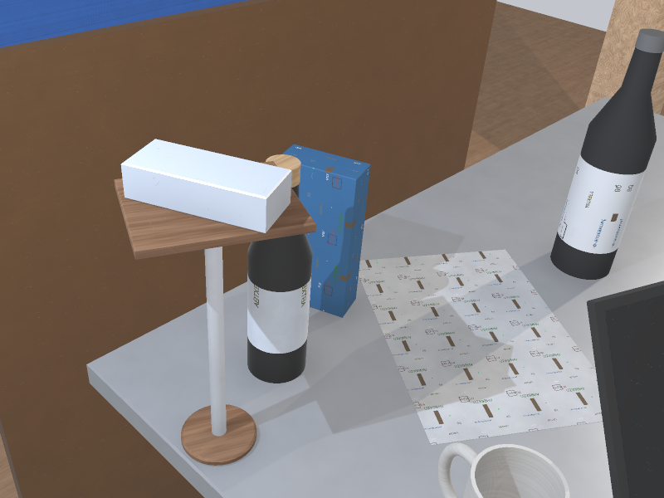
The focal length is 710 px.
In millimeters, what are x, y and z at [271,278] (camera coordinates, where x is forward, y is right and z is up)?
(634, -54, -26)

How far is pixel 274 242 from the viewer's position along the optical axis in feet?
2.043

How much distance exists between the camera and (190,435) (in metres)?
0.634

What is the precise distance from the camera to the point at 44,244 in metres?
0.964

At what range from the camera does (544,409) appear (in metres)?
0.701

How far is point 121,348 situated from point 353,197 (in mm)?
286

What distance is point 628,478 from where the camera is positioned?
21.21 inches

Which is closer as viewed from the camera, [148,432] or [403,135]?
[148,432]

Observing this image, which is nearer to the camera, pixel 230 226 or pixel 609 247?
pixel 230 226

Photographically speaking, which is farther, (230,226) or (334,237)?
(334,237)

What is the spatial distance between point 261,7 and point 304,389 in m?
0.623

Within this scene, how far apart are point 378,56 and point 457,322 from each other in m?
0.681

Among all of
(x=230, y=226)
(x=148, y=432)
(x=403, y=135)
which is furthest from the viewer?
(x=403, y=135)

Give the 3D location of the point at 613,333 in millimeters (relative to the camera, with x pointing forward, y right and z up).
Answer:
(532, 212, -63)

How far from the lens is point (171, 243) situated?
1.502 ft

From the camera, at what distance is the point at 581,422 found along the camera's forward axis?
2.263 ft

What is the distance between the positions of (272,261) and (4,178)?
1.467ft

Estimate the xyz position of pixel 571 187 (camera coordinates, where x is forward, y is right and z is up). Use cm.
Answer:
(86.8, 29.4, 7.5)

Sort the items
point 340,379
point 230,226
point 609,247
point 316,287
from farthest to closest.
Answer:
point 609,247
point 316,287
point 340,379
point 230,226

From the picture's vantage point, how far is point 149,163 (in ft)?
1.593

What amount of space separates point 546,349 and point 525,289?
110 millimetres

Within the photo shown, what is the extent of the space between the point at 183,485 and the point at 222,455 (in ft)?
3.040

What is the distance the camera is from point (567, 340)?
2.596 ft
